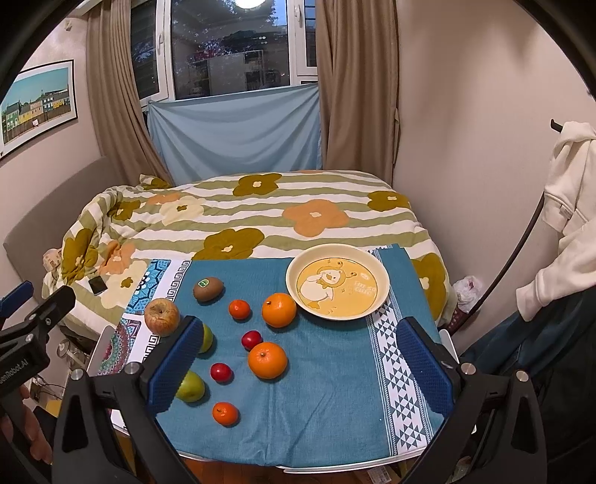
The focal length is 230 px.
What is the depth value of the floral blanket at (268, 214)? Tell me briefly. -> Somewhere near 1023 millimetres.
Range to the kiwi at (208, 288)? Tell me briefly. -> Approximately 418 millimetres.
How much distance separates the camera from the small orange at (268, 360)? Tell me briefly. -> Its depth is about 299 millimetres.
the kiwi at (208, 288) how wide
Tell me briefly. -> Close to 45 millimetres.
